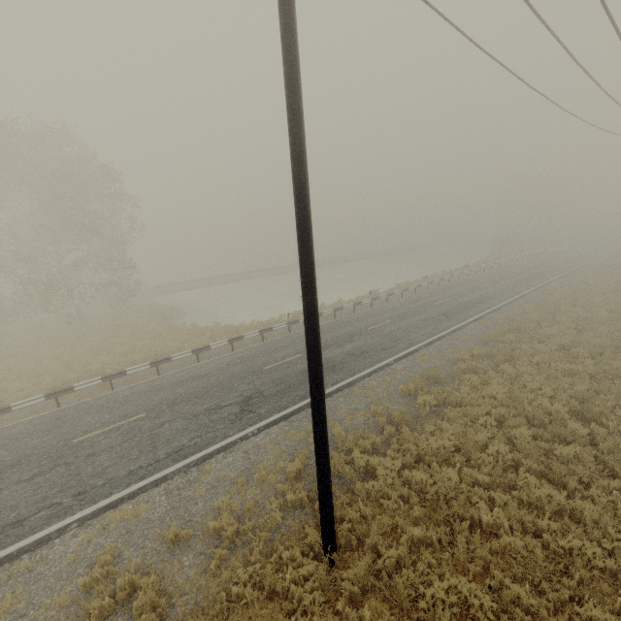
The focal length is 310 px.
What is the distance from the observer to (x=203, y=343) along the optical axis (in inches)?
761

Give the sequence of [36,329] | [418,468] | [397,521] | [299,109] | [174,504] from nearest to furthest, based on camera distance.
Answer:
[299,109], [397,521], [174,504], [418,468], [36,329]

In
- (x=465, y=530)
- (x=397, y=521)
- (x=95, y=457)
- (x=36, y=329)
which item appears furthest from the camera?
(x=36, y=329)

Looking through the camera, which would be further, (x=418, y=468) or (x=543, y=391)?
(x=543, y=391)

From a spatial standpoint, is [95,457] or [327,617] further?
[95,457]

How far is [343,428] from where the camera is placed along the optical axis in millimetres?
10297

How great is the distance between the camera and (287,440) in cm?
996

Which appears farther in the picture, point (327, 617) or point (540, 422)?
point (540, 422)

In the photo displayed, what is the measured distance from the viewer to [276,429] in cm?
1052

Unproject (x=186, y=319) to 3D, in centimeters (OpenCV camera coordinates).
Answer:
(-1113, 83, 2794)

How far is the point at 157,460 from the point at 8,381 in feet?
41.3

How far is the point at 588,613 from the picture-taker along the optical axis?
4773 mm

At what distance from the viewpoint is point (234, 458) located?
930 centimetres

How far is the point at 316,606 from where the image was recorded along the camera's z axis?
5.55 metres

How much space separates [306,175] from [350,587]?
6.82 metres

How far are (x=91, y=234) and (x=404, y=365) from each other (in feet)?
81.6

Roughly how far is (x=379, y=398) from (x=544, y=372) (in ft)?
21.7

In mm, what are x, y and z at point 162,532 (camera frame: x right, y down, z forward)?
(-3364, 5040, 7059)

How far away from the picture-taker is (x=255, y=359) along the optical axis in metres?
16.0

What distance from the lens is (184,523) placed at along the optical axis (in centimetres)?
732

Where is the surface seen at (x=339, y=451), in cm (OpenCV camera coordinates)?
(85, 417, 917)
